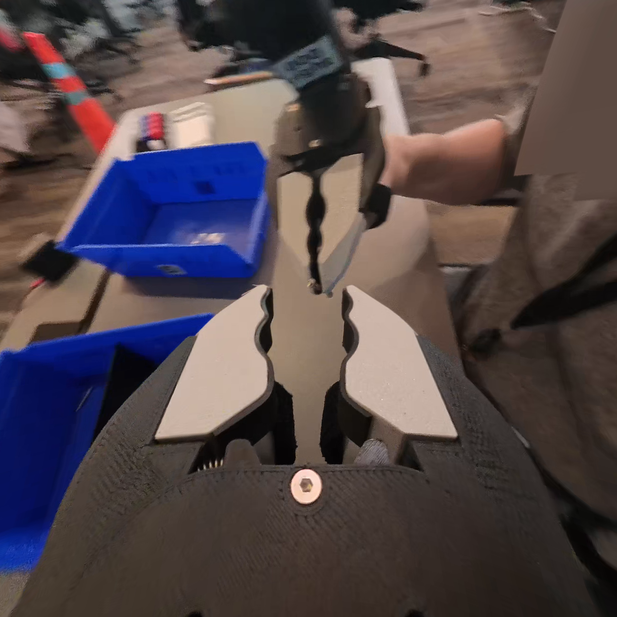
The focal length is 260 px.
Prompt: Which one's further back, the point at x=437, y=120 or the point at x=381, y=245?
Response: point at x=437, y=120

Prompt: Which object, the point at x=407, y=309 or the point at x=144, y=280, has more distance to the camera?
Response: point at x=144, y=280

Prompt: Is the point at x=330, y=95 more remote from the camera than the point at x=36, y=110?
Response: No

